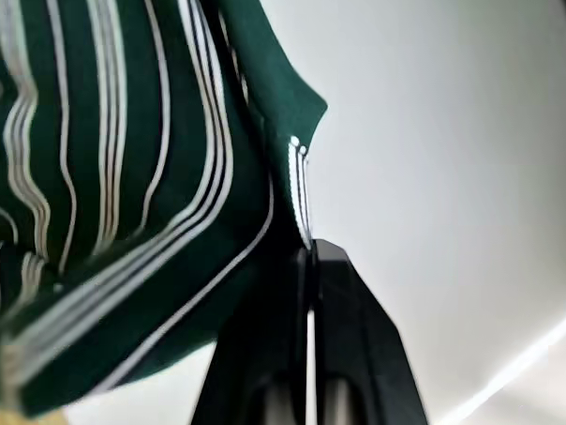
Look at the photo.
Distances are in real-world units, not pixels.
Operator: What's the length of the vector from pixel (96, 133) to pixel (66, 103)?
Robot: approx. 0.8 inches
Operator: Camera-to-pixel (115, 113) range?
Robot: approx. 5.5 inches
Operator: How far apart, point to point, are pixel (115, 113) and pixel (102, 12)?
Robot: approx. 1.7 inches
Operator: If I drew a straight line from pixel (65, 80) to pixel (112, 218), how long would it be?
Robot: approx. 2.7 inches
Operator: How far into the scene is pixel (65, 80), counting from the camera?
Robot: approx. 5.5 inches
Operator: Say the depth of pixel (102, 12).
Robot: approx. 5.3 inches
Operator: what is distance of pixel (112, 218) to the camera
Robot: approx. 5.7 inches
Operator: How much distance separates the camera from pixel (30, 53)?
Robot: approx. 5.2 inches
